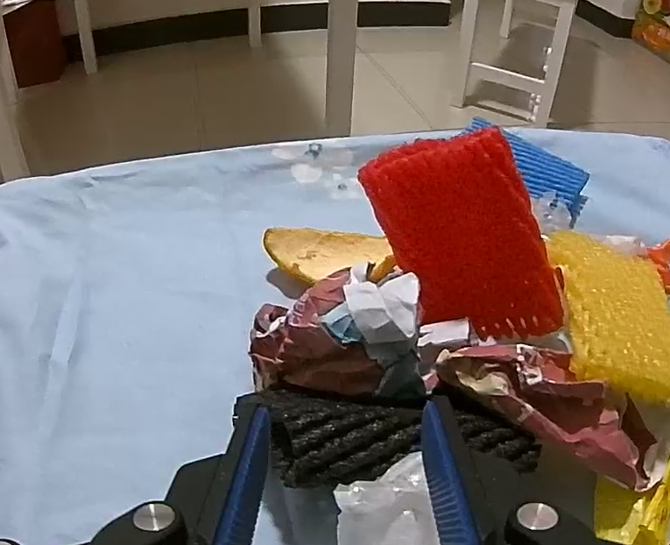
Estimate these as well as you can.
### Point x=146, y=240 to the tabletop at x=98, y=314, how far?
5.5 cm

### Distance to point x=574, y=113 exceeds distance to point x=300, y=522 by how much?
137.7 cm

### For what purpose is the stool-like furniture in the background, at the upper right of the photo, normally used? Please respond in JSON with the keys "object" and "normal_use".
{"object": "stool or chair", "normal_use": "sitting on"}

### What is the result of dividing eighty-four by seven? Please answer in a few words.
Twelve

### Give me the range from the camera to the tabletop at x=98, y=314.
24.9 cm

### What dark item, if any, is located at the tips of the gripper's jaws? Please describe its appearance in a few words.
A black, ridged, textured piece

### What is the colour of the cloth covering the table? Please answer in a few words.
Light blue

